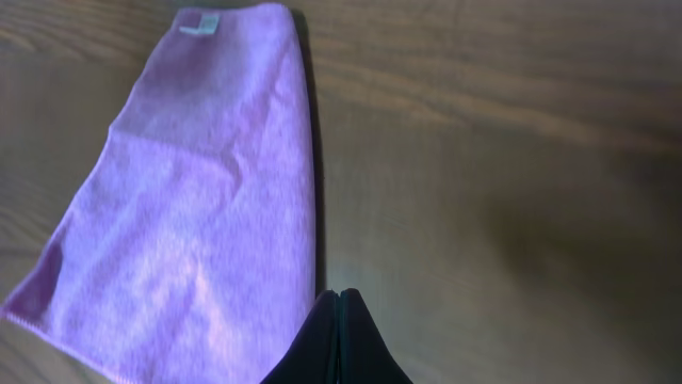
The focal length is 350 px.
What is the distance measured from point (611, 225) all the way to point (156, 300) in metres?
0.302

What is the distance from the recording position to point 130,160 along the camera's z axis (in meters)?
0.293

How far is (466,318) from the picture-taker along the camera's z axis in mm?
203

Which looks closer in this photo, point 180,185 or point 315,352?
point 315,352

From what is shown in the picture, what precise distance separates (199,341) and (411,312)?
144 millimetres

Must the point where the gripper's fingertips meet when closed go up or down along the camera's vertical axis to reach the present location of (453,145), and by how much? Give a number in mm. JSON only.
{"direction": "up", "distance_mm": 65}

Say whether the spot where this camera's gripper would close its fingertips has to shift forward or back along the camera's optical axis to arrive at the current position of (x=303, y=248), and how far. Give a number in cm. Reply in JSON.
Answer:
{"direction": "forward", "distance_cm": 13.6}

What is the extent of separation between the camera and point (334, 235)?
23.6 cm

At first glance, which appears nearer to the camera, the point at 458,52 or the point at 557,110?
the point at 557,110

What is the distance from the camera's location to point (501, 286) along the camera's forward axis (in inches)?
8.03

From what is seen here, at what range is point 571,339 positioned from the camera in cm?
18.8

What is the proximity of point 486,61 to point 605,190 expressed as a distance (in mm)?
115

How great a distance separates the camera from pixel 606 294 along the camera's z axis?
0.625 ft

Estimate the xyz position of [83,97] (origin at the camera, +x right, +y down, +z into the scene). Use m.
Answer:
(-0.246, -0.090, 0.331)

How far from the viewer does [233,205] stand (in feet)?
0.829

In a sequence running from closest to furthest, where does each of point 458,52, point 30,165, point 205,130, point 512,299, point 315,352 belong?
1. point 315,352
2. point 512,299
3. point 458,52
4. point 205,130
5. point 30,165

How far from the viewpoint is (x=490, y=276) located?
0.206m

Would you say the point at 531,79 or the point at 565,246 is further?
the point at 531,79

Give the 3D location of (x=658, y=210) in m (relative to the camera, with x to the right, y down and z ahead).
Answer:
(0.184, 0.012, 0.196)

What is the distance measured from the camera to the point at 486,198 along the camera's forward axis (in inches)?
8.67

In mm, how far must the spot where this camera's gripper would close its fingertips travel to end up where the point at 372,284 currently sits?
131

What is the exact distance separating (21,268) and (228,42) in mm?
259

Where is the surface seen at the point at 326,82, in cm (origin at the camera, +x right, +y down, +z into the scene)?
(-0.9, -8.5, 27.3)

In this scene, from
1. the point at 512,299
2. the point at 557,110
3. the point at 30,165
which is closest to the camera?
the point at 512,299

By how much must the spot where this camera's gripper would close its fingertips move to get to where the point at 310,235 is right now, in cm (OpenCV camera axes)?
(-1.8, -0.5, 13.7)

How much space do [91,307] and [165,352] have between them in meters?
0.076

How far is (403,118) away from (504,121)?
6.8cm
